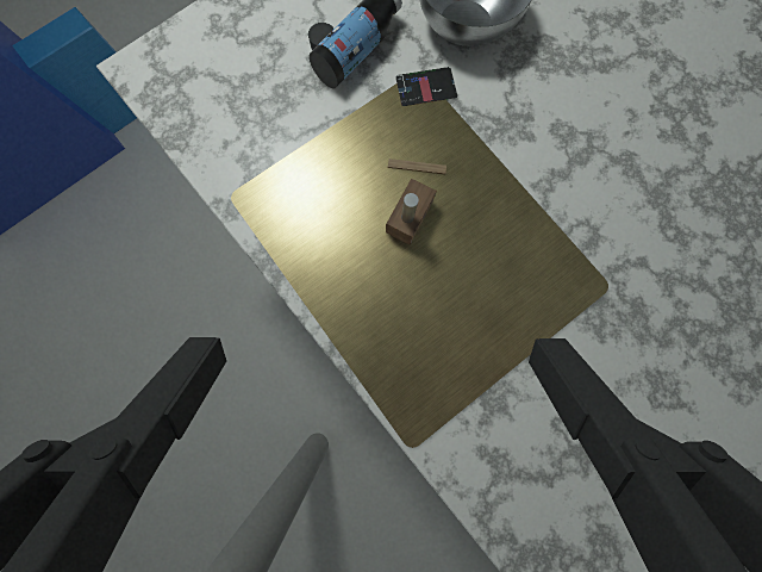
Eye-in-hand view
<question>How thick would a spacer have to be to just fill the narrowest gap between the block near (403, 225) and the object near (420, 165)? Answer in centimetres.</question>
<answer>3.0 centimetres.</answer>
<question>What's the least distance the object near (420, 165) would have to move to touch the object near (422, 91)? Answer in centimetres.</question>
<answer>8.9 centimetres.</answer>
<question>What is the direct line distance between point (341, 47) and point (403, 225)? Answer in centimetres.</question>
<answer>26.8 centimetres.</answer>
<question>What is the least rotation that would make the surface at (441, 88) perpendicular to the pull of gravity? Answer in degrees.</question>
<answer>0 deg.</answer>
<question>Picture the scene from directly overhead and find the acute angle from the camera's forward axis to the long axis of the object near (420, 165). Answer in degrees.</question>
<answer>82 deg.</answer>
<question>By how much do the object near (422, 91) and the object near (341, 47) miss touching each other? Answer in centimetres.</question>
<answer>5.0 centimetres.</answer>
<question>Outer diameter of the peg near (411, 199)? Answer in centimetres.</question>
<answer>1.6 centimetres.</answer>
